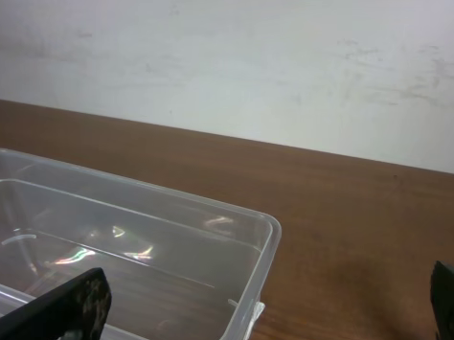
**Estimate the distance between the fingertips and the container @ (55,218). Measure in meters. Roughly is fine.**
0.32 meters

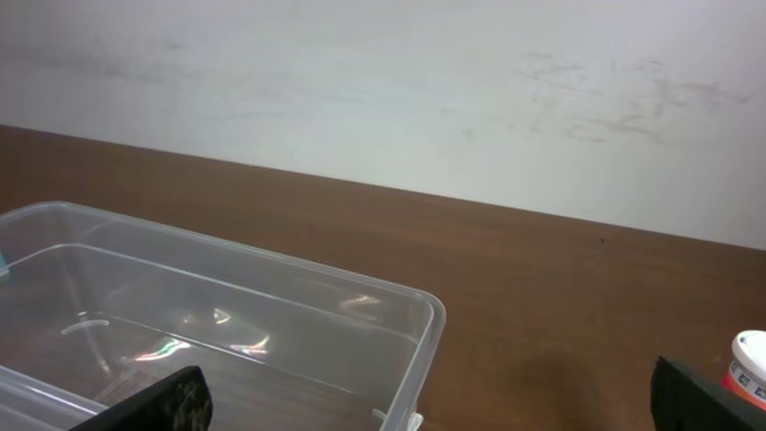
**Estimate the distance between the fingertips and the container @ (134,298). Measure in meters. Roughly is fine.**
0.32 meters

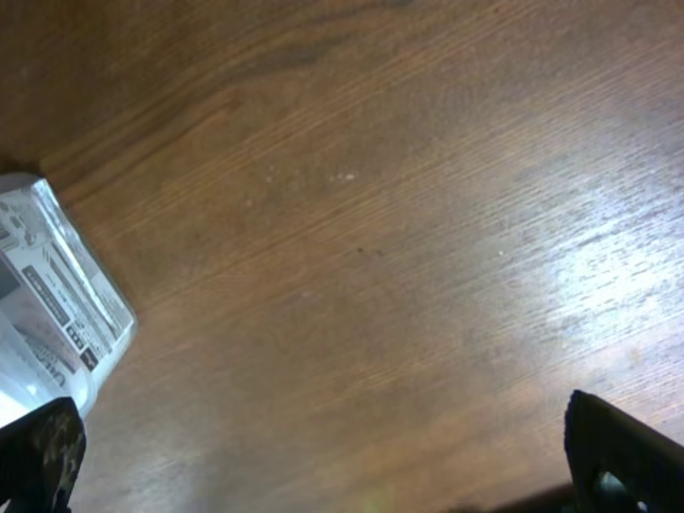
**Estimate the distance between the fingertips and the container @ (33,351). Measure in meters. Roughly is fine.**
0.14 meters

